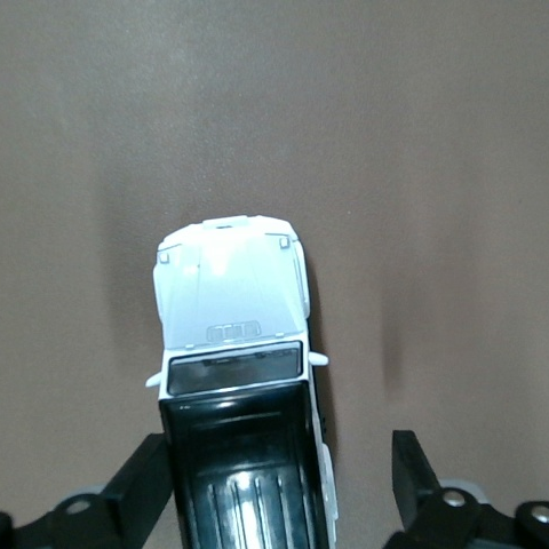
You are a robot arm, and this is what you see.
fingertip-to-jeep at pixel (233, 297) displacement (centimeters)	1.5 to the left, 5.8 up, 1.5 back
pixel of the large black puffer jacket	large black puffer jacket not found
